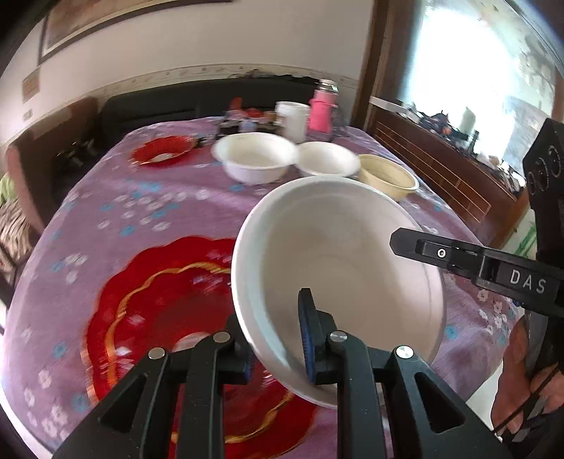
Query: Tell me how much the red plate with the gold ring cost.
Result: Can't tell from the photo.
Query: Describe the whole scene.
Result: A table covered with a purple floral cloth stands in a bright room beside a window. Red plates, pale bowls and a pink bottle are on it, with dark seating behind. In front, a black gripper holds a white bowl, and a hand is visible at the right edge.
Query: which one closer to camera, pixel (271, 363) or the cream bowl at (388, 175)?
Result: Pixel (271, 363)
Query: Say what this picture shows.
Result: A black gripper holds a white bowl over a table with a flowered purple cloth, a red plate and other dishes.
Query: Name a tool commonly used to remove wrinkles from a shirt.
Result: An iron
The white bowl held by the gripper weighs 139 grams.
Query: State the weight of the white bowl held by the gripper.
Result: 139 grams
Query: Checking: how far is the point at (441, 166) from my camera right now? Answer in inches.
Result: Roughly 33.5 inches
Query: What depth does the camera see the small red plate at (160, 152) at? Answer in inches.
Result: Roughly 17.6 inches
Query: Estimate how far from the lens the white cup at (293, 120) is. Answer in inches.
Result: Roughly 19.6 inches
